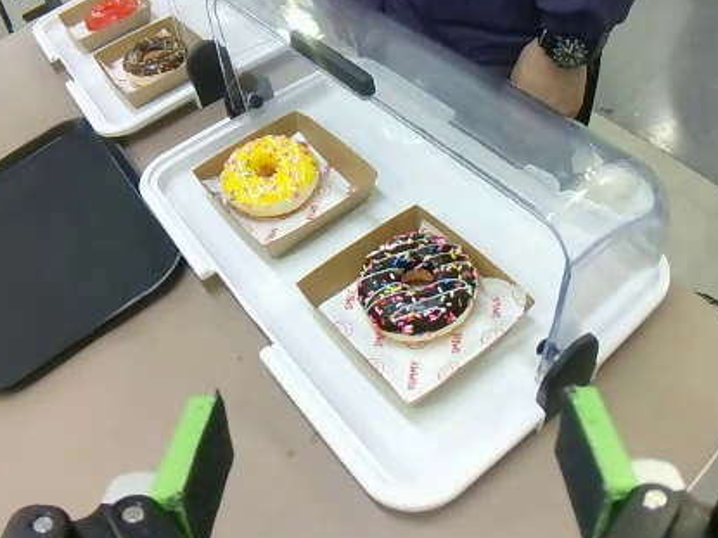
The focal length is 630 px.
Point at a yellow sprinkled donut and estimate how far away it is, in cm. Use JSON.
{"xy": [270, 173], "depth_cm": 58.3}
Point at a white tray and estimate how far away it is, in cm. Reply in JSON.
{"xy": [412, 457], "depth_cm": 39.8}
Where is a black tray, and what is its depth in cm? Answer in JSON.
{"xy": [51, 246], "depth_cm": 60.8}
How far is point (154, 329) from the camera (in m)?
0.516
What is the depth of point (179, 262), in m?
0.559
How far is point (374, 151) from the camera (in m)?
0.607
